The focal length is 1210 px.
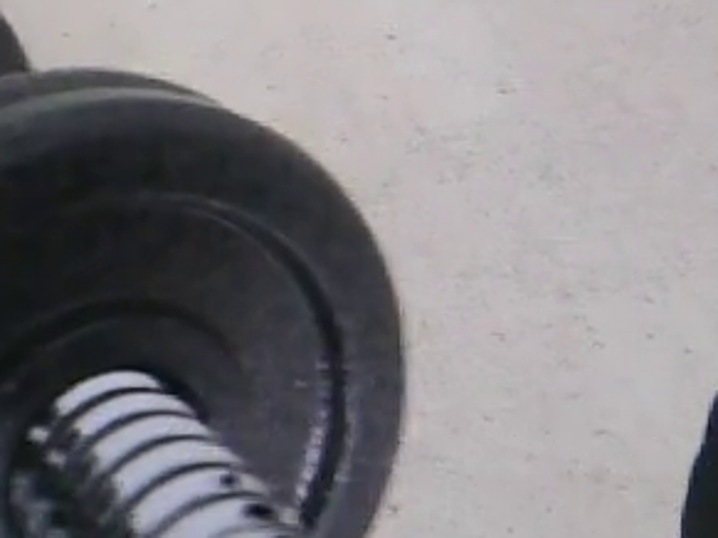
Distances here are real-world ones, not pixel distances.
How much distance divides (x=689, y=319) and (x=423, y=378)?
5.7 centimetres

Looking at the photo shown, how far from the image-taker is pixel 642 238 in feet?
0.921

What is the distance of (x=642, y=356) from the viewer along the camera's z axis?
0.269 metres

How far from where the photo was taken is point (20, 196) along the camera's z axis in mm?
112

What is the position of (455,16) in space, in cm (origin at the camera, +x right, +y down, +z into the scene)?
(2.5, -6.6, 31.9)

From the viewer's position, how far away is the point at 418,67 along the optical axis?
1.030ft

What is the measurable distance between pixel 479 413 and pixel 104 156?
6.59 inches

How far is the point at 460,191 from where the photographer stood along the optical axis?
0.968ft

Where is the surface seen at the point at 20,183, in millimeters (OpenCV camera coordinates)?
(-32, -8, 111)

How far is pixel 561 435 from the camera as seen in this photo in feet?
0.867

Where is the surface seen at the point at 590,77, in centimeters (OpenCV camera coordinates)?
(5.6, -4.7, 30.2)

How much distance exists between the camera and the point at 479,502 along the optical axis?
0.261 metres

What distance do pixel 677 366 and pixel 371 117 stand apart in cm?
9.5

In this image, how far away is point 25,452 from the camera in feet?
0.386

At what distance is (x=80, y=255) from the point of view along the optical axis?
0.382 ft

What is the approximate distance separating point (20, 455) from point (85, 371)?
0.033 ft
